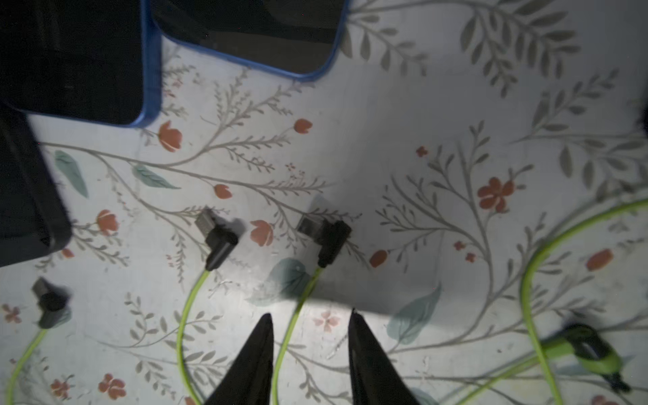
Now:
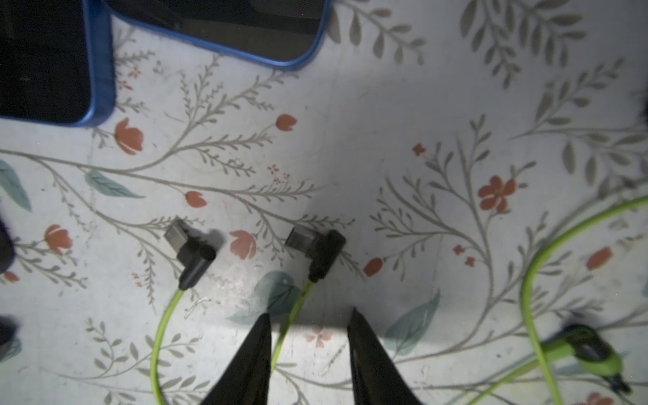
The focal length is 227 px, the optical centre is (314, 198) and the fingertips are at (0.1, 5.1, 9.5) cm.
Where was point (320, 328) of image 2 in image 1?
[328, 313]
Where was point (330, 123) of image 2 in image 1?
[342, 127]
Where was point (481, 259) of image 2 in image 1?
[481, 256]
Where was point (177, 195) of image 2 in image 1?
[207, 187]
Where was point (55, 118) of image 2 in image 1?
[111, 120]
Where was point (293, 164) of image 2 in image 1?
[307, 163]
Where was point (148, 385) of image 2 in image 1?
[174, 357]
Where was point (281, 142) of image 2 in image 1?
[298, 143]
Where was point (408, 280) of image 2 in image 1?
[411, 272]
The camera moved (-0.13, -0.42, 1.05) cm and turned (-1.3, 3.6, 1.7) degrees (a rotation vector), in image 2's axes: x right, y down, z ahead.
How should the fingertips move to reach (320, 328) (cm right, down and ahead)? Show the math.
Match in image 1: (328, 313)
Lens distortion: small
Corrected for the turn = (328, 313) rotated by (1.3, -3.6, -1.7) degrees = (317, 306)
Disparity in y = 306 - 328 = -22 px
Pixels from centre = 306 - 198 = 108 px
Depth = (focal length * move down - pixels from centre * move ahead) / disparity = (227 * (-0.42) - 108 * 1.05) / (-22) = (-95.34 - 113.4) / (-22) = -208.74 / (-22) = 9.5 cm
Right of the camera ~ 0.3 cm
Down from the camera ~ 5.0 cm
From the fingertips = (right, down, depth) - fingertips = (0.3, 5.0, 9.5) - (0.1, 5.1, 9.5) = (0.2, -0.1, 0.0) cm
Between the fingers? yes
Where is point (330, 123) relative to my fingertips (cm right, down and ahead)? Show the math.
Match in image 1: (342, 127)
Lens distortion: small
Corrected for the turn = (342, 127) rotated by (1.3, -3.6, -1.7) degrees = (326, 121)
Disparity in x = 326 - 330 = -4 px, too small to triangulate
Depth by eye ~ 8.0 cm
Right of the camera ~ 0.6 cm
Down from the camera ~ -2.5 cm
From the fingertips = (right, down, depth) - fingertips = (0.6, -2.5, 8.0) - (0.1, 5.1, 9.5) = (0.5, -7.6, -1.5) cm
Between the fingers? no
